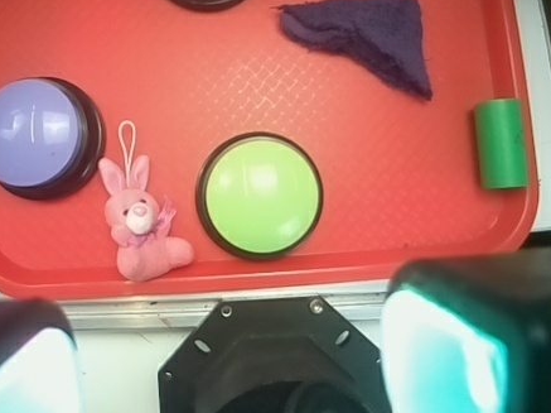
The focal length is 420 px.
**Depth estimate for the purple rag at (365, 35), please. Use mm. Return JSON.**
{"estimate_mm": 294}

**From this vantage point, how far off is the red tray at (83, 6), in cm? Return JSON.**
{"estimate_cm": 28.9}

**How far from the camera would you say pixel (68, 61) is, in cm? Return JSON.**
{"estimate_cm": 28.8}

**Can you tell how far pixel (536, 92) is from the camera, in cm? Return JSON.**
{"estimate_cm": 32.5}

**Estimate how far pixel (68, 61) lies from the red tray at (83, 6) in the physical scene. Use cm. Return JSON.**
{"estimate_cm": 4.4}

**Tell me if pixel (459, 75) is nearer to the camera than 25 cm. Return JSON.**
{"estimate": false}

